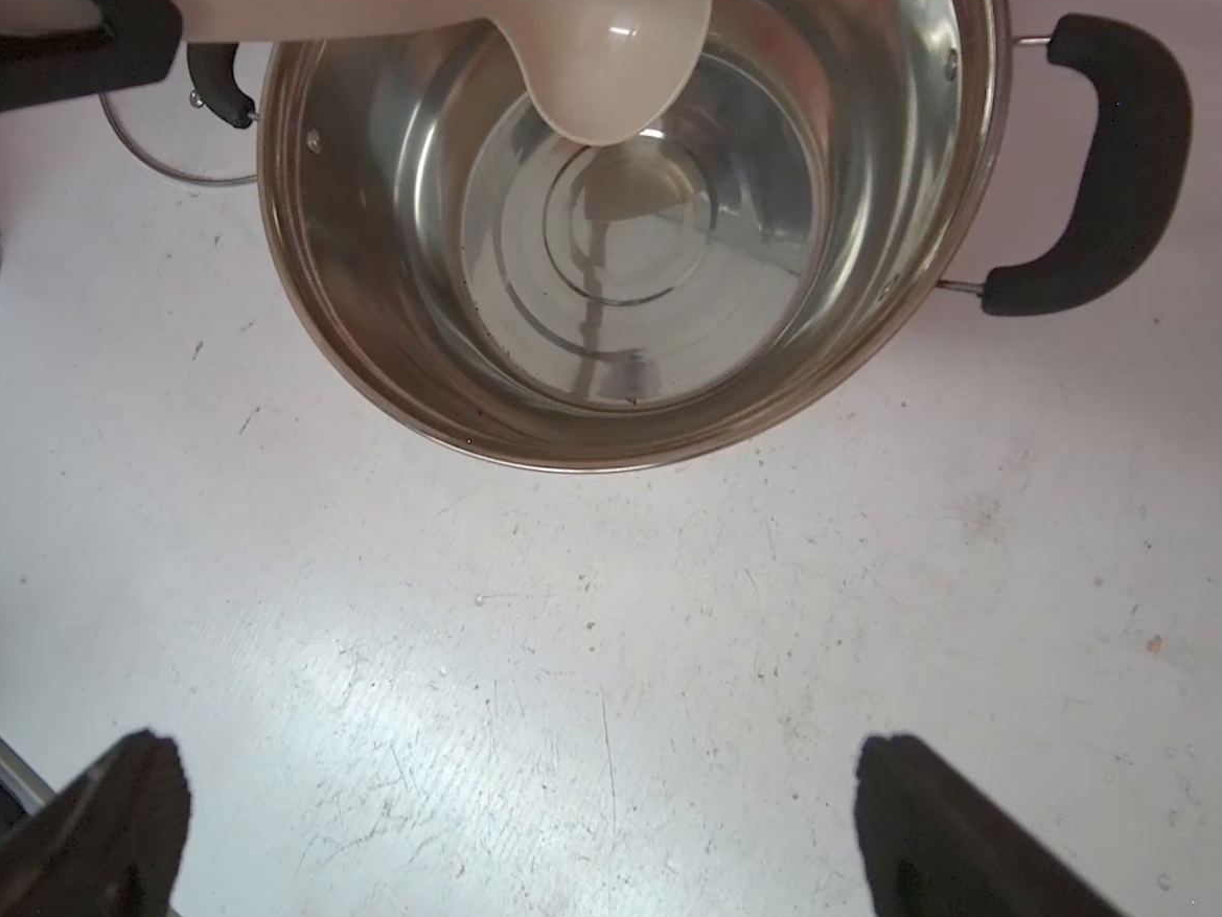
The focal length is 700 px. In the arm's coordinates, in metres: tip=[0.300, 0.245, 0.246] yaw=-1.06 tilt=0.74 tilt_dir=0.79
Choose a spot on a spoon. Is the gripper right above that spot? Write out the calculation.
Spoon: at (598, 9)
Where the gripper would land: (663, 626)
Gap right in the picture ≈ -0.014 m
Gap up in the picture ≈ 0.243 m
Picture right, in the arm's axes = (cos(yaw), sin(yaw)) = (cos(-1.06), sin(-1.06)) = (0.489, -0.872)
Picture up, in the arm's axes = (-sin(yaw), cos(yaw)) = (0.872, 0.489)
Move = gap right × picture right + gap up × picture up = -0.014 × (0.489, -0.872) + 0.243 × (0.872, 0.489) = (0.205, 0.131) m
New position = tip + move = (0.300, 0.245) + (0.205, 0.131) = (0.505, 0.376) m
Distance to move = √(0.205² + 0.131²) = 0.243 m
Lined up (within 0.02 m)? 0.243 ≥ 0.02, so no
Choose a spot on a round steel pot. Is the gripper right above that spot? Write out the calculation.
Round steel pot: at (577, 306)
Where the gripper would land: (663, 626)
Gap right in the picture ≈ -0.038 m
Gap up in the picture ≈ 0.145 m
Picture right, in the arm's axes = (cos(yaw), sin(yaw)) = (cos(-1.06), sin(-1.06)) = (0.489, -0.872)
Picture up, in the arm's axes = (-sin(yaw), cos(yaw)) = (0.872, 0.489)
Move = gap right × picture right + gap up × picture up = -0.038 × (0.489, -0.872) + 0.145 × (0.872, 0.489) = (0.108, 0.104) m
New position = tip + move = (0.300, 0.245) + (0.108, 0.104) = (0.408, 0.349) m
Distance to move = √(0.108² + 0.104²) = 0.150 m
Lined up (within 0.02 m)? 0.150 ≥ 0.02, so no
